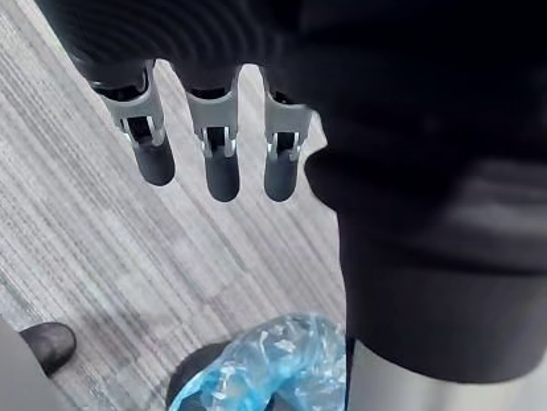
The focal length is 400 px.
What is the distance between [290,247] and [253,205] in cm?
10.1

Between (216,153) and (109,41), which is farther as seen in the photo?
(216,153)

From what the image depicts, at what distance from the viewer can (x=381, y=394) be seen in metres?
0.068

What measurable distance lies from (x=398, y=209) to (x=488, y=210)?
1.1 cm

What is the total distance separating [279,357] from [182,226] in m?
0.323

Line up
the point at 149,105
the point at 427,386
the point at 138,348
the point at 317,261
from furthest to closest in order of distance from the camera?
the point at 317,261 → the point at 138,348 → the point at 149,105 → the point at 427,386

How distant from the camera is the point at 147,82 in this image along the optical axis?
0.403ft

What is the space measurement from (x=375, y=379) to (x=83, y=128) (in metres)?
0.641

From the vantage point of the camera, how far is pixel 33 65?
616mm

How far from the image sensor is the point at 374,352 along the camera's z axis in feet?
0.219

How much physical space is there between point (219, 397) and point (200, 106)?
296 millimetres

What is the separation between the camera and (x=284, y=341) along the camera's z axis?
0.389m

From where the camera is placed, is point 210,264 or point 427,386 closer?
point 427,386

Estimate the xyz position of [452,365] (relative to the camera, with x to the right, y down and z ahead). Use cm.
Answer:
(2.9, 2.6, 6.0)

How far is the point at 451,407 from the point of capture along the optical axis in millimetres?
63

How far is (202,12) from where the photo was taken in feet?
0.217

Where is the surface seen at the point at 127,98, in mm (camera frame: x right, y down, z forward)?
(-44, -31, 128)

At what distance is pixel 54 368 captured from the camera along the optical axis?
1.624 ft

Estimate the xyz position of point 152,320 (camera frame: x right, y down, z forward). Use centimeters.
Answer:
(-17.7, 17.0, 58.1)

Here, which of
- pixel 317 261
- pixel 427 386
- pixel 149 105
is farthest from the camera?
pixel 317 261

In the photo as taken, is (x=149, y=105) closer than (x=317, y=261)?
Yes

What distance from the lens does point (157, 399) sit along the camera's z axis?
21.69 inches

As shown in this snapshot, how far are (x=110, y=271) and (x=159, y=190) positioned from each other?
0.144 m
